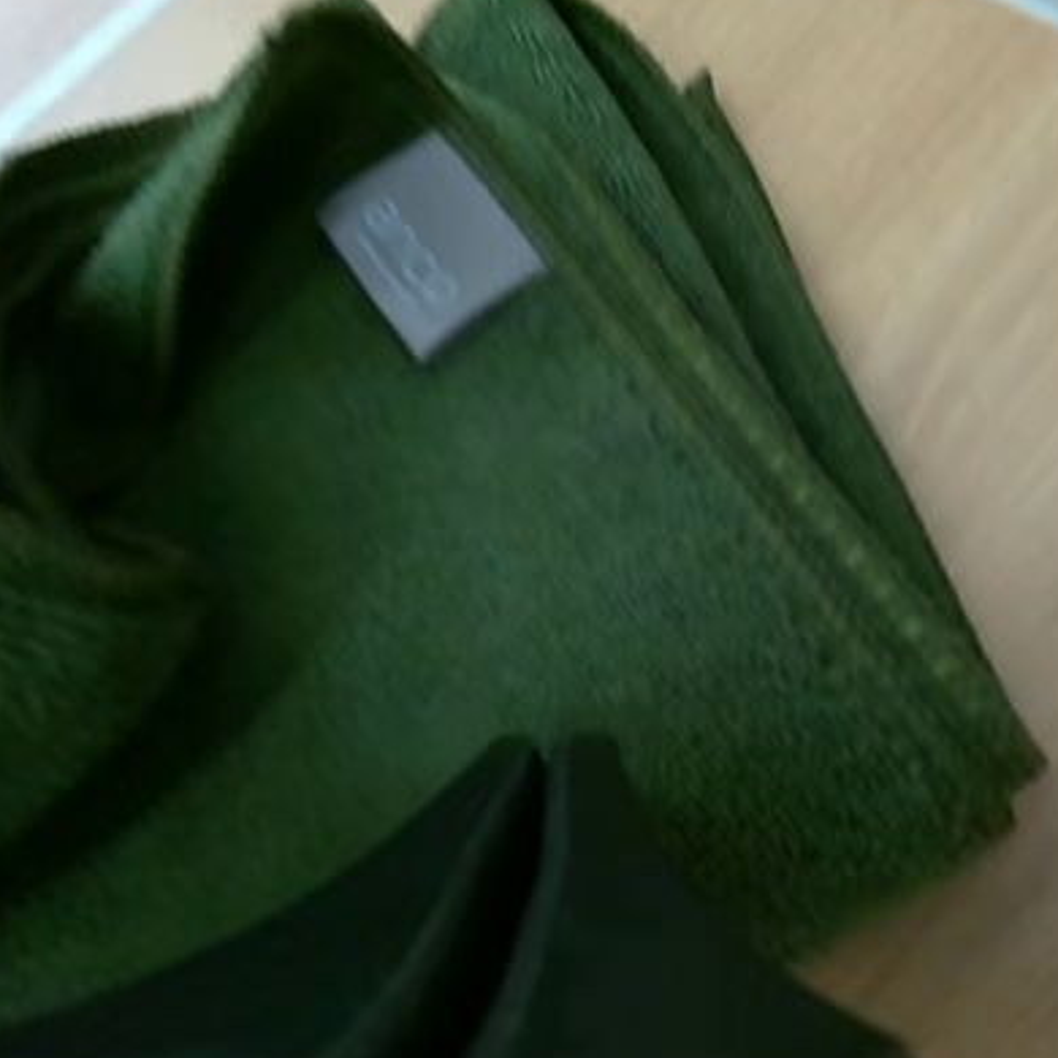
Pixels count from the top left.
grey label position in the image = (432, 242)
